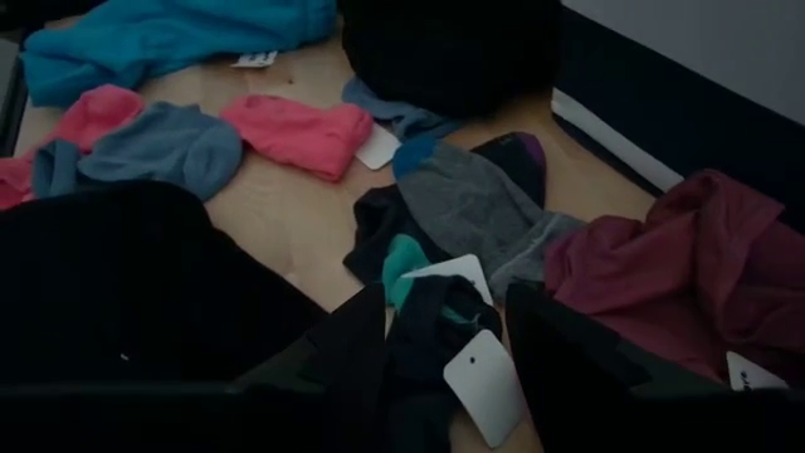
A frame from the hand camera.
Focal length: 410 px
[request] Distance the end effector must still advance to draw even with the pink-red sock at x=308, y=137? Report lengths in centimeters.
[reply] 22.5 cm.
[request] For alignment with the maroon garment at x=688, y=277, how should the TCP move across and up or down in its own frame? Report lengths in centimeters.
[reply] Right by 14.2 cm, down by 4.7 cm.
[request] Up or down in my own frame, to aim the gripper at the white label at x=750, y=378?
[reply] Down.
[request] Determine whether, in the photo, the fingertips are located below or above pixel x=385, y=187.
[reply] Below.
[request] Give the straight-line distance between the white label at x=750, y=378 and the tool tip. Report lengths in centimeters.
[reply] 19.0 cm.
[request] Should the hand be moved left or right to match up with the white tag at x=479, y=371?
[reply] Right.
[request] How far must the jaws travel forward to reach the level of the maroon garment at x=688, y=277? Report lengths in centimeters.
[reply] 10.1 cm.
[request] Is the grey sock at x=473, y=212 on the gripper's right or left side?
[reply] Right.
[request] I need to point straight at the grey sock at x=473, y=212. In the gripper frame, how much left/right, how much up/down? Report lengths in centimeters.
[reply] Right by 3.3 cm, down by 2.9 cm.
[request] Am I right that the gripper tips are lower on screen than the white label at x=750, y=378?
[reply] No.
